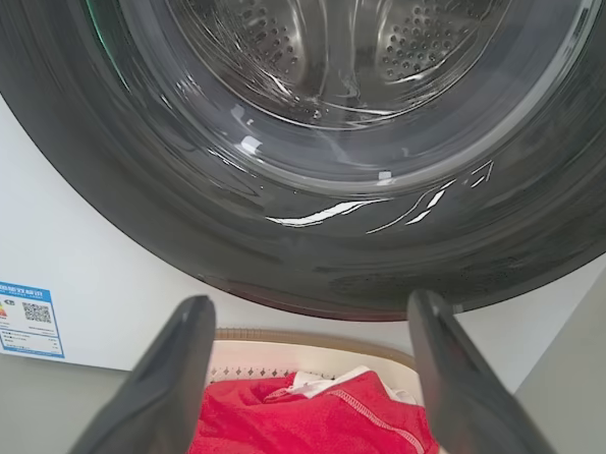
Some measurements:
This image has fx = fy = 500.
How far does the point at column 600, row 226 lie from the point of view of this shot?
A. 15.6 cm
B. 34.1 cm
B.
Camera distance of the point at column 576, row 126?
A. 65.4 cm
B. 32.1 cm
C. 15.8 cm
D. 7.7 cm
B.
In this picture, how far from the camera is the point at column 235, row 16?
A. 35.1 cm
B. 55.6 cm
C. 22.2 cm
A.
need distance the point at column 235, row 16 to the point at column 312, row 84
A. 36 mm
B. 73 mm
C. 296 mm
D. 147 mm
B.
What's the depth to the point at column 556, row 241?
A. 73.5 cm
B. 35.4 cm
B.
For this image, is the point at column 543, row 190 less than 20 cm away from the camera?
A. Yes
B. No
B.
